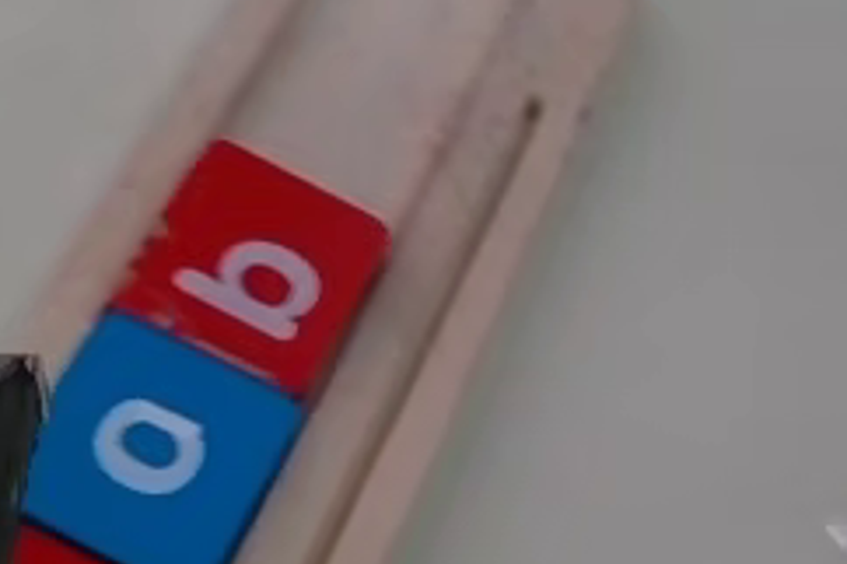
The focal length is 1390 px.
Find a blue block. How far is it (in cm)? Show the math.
Location: (162, 443)
Edge pixels: (101, 558), (205, 351)
Size in the image = √((205 - 101)² + (558 - 351)²) = 232 px
Actual size ≈ 3.1 cm
Distance from the camera = focal length · actual size / size in the image = 1390 · 3.1 / 232 = 18.6 cm
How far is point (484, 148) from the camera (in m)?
0.212
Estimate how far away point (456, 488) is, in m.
0.190
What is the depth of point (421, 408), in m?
0.192
